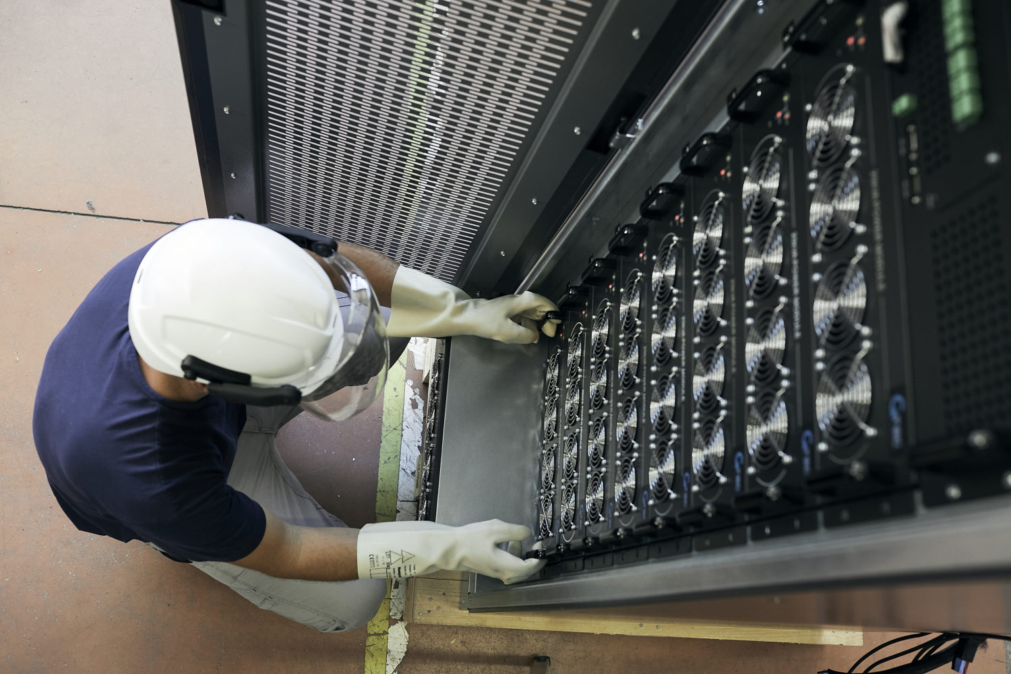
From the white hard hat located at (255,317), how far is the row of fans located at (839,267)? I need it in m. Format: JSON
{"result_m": 0.676}
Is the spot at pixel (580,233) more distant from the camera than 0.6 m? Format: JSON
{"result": true}
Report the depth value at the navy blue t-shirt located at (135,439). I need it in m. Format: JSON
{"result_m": 1.338}
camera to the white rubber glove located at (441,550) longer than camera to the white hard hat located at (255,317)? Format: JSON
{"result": true}
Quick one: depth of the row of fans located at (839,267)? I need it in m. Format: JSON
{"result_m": 0.922}
